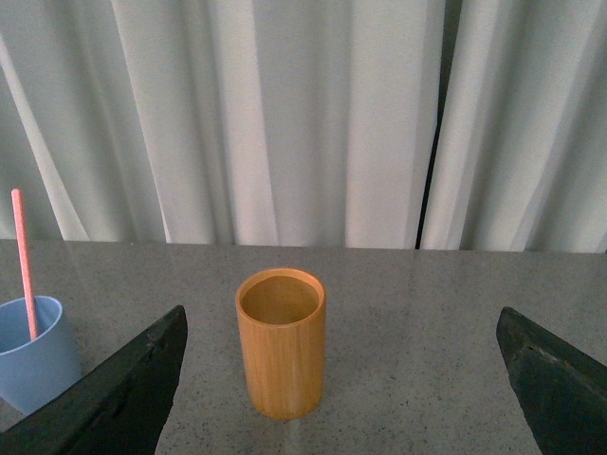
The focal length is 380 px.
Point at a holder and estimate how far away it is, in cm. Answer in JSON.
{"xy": [282, 342], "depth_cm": 30.8}
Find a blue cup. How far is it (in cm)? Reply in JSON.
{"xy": [33, 360], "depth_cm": 33.1}
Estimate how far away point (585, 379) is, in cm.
7.2
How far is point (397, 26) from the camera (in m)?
0.468
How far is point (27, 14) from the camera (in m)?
0.481
